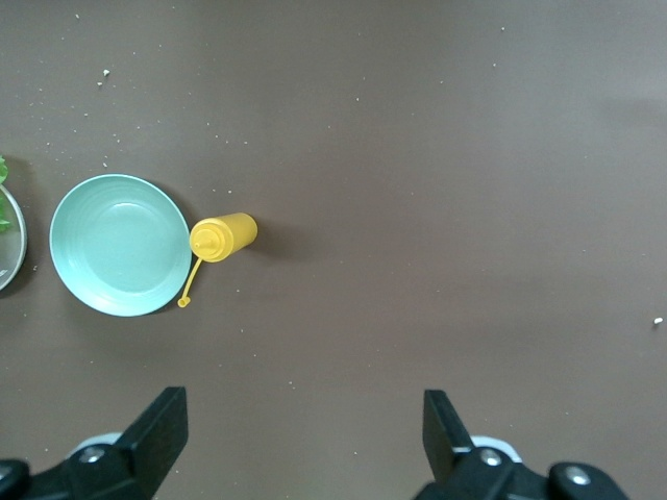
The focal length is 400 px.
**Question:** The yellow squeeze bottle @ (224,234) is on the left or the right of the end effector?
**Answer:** left

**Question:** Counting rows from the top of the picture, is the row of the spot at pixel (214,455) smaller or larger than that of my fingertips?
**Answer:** larger

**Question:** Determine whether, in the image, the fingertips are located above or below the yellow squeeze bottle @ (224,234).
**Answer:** below

